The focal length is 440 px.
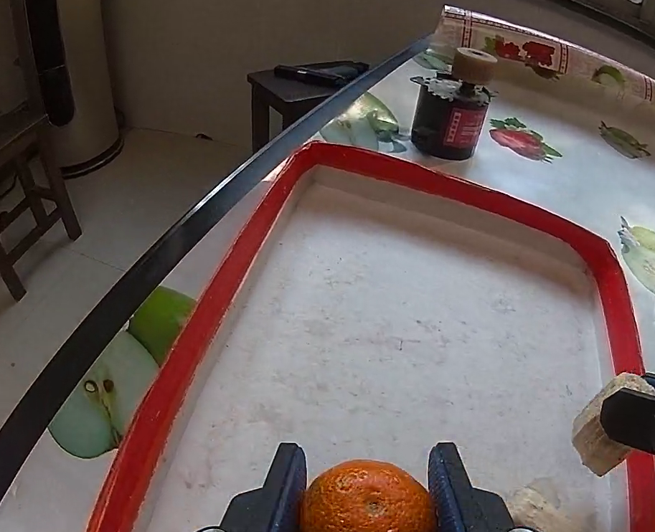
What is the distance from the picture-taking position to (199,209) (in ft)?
0.895

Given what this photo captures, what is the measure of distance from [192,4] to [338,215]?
5.347 feet

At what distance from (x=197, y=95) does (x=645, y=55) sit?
5.401 ft

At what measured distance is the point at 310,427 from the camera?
17.1 centimetres

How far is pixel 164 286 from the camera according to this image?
200mm

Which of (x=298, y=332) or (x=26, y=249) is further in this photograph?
(x=26, y=249)

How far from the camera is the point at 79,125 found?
5.141 feet

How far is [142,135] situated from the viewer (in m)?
1.902

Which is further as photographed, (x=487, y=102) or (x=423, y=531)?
(x=487, y=102)

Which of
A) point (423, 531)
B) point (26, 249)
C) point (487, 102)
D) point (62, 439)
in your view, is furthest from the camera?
point (26, 249)

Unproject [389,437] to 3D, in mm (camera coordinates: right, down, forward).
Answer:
(25, 70, 170)

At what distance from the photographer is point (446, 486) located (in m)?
0.093

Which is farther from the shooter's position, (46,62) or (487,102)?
(46,62)

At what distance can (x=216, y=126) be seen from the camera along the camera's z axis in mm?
1813

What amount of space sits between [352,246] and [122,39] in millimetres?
1924

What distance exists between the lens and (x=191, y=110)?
1791mm

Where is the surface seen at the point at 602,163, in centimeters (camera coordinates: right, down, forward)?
(29.0, -12.4, 40.2)

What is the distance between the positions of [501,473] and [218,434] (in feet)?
0.394

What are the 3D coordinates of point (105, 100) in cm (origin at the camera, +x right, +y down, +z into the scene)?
(-94.7, -74.0, 164.0)

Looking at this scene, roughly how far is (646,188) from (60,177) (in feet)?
4.959

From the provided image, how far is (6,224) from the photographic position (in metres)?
1.302

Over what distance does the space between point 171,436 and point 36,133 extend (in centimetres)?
134.0

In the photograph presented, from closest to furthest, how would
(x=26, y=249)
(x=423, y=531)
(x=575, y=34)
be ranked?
1. (x=423, y=531)
2. (x=575, y=34)
3. (x=26, y=249)
